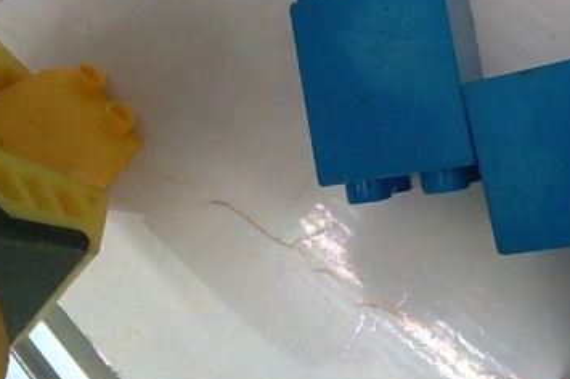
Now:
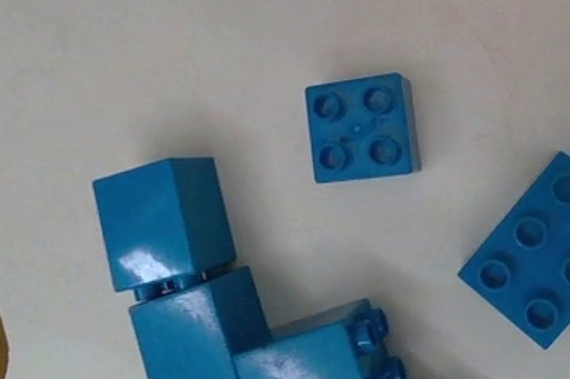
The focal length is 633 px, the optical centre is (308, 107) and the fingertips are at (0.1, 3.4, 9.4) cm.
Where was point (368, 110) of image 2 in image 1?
out of view
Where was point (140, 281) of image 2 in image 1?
out of view
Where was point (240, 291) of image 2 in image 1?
[461, 11]
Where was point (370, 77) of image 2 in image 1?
out of view
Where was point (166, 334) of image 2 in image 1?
[348, 47]
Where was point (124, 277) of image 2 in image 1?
out of view
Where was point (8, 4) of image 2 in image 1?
out of view
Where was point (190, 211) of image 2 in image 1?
out of view
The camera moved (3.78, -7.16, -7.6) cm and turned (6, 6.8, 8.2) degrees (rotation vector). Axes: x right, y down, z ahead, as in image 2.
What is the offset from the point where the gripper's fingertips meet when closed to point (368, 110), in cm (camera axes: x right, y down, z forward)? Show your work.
In image 1: out of view, so can't triangulate
Depth: about 19.5 cm
Right of the camera = (x - centre x) * depth / focal length = (368 - 308) * 19.5 / 633 = 1.8 cm
Down from the camera = (y - centre y) * depth / focal length = (110 - 107) * 19.5 / 633 = 0.1 cm
Offset = (right, down, depth) - fingertips = (1.8, 0.1, 19.5) - (0.1, 3.4, 9.4) = (1.7, -3.3, 10.1) cm
Between the fingers? no
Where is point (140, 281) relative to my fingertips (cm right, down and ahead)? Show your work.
In image 1: out of view, so can't triangulate
Depth: about 20.6 cm
Right of the camera = (x - centre x) * depth / focal length = (140 - 308) * 20.6 / 633 = -5.5 cm
Down from the camera = (y - centre y) * depth / focal length = (281 - 107) * 20.6 / 633 = 5.7 cm
Offset = (right, down, depth) - fingertips = (-5.5, 5.7, 20.6) - (0.1, 3.4, 9.4) = (-5.6, 2.3, 11.2) cm
Between the fingers? no
